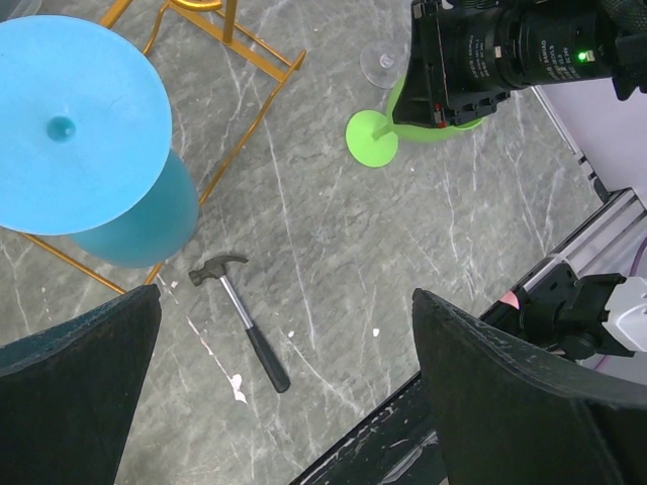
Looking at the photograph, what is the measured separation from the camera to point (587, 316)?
1.573 feet

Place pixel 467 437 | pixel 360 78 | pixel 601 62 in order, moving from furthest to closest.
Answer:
1. pixel 360 78
2. pixel 601 62
3. pixel 467 437

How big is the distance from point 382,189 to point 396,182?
0.023m

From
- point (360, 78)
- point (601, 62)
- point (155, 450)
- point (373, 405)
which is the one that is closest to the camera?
point (601, 62)

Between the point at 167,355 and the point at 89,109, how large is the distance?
36.2cm

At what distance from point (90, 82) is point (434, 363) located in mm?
144

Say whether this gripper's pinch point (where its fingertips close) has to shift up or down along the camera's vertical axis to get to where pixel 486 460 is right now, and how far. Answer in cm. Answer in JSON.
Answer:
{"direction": "down", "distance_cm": 2.5}

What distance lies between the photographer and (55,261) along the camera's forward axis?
0.432 m

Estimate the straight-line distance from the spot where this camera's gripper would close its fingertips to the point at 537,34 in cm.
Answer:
24.4

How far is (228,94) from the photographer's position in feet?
1.696

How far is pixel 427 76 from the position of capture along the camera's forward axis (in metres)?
0.347

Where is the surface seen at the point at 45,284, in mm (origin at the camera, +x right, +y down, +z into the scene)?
(-282, 43, 426)

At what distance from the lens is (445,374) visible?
0.374ft

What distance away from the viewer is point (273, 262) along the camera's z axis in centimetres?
50.7

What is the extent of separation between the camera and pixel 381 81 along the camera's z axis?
58.9 cm

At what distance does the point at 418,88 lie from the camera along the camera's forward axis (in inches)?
15.03

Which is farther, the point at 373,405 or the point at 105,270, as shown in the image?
the point at 373,405

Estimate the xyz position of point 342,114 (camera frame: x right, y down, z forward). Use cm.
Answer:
(2.3, -16.4, 56.2)

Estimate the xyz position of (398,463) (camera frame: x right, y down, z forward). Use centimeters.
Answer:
(8.9, 26.4, 52.1)

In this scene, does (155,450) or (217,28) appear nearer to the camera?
(155,450)

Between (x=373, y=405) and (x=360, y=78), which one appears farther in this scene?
(x=360, y=78)

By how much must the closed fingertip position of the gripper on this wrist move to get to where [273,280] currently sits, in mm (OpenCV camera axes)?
(-45, 26, 355)

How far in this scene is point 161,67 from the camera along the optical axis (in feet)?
1.624

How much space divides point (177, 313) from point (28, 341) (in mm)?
388

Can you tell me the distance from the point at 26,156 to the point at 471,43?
29.4cm

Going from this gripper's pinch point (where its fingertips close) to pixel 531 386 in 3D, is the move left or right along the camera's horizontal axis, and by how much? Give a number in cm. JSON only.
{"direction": "right", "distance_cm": 4.8}

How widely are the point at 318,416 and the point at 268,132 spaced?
340 millimetres
